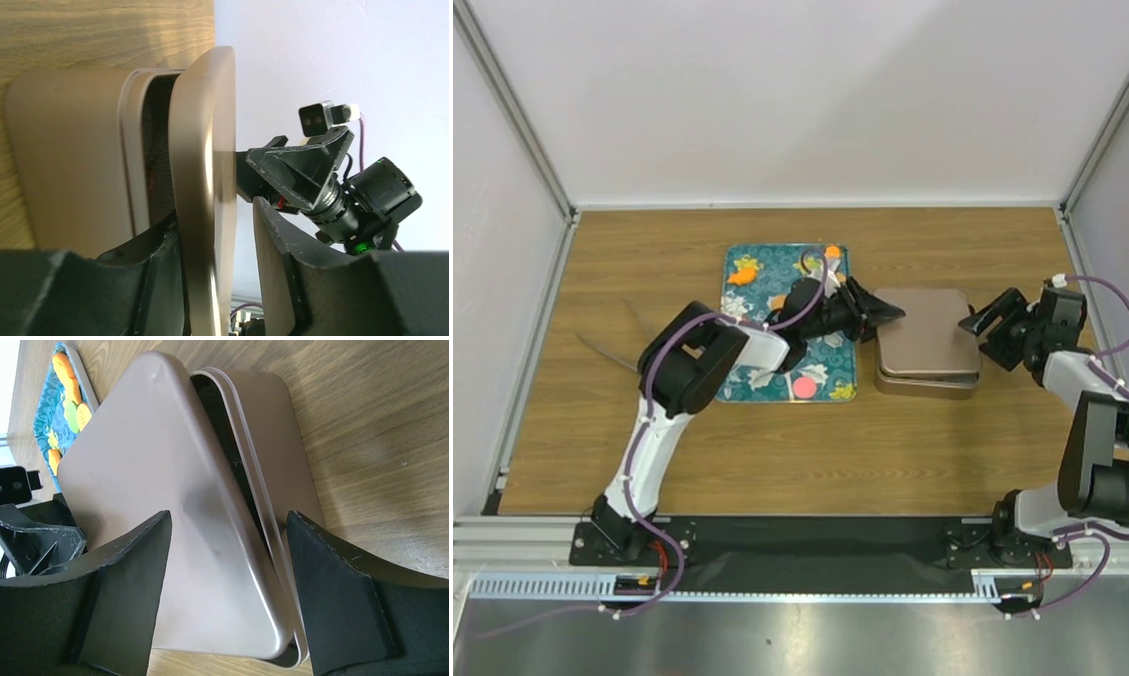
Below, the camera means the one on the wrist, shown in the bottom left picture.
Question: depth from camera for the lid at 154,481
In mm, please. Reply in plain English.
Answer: I'd estimate 171 millimeters.

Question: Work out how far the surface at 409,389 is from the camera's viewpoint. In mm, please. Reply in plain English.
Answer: Estimated at 136 millimeters.

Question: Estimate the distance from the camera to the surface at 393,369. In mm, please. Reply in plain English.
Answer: The depth is 138 millimeters.

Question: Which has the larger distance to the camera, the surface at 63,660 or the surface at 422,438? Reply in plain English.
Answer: The farther one is the surface at 422,438.

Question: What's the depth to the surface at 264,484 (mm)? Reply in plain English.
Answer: Roughly 140 millimeters from the viewpoint.

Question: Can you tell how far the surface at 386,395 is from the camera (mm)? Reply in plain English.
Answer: Somewhere near 142 millimeters.

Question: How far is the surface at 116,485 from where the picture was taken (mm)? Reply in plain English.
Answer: About 199 millimeters.

